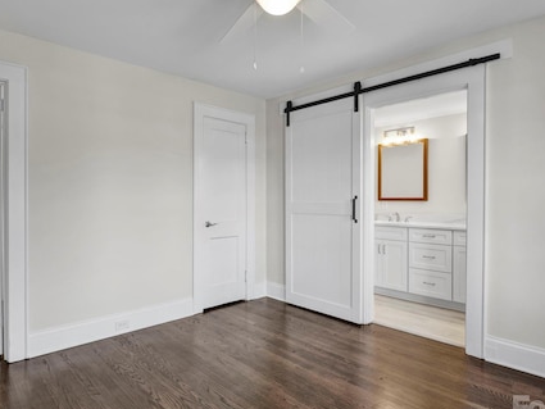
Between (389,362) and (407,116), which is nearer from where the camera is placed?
(389,362)

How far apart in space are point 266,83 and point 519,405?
11.1 ft

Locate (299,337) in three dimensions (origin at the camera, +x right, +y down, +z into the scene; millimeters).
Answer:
(223, 1206, 3282)

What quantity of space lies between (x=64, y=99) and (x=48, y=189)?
2.53 ft

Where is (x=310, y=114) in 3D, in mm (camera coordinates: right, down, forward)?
(409, -1015, 4036)

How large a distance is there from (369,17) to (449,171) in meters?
3.06

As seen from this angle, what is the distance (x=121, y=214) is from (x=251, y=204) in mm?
1707

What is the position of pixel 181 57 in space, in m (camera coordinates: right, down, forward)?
(-0.83, -1.33, 3.09)

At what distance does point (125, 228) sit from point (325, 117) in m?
2.39

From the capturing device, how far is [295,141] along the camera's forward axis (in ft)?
13.8

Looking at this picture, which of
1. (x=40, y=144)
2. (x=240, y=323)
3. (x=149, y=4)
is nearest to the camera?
(x=149, y=4)

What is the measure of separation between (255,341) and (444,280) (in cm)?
236

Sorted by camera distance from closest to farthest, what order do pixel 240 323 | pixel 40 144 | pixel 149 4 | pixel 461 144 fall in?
pixel 149 4
pixel 40 144
pixel 240 323
pixel 461 144

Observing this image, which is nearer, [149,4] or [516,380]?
[149,4]

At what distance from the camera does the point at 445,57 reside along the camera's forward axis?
3086 mm

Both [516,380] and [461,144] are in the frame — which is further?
[461,144]

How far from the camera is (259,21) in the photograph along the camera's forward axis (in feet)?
8.26

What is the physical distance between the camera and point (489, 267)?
116 inches

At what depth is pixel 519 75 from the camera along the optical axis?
9.13 feet

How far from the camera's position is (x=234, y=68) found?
3.44 meters

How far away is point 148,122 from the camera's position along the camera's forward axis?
3.36 meters

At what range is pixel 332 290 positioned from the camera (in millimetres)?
3892

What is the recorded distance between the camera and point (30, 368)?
245cm
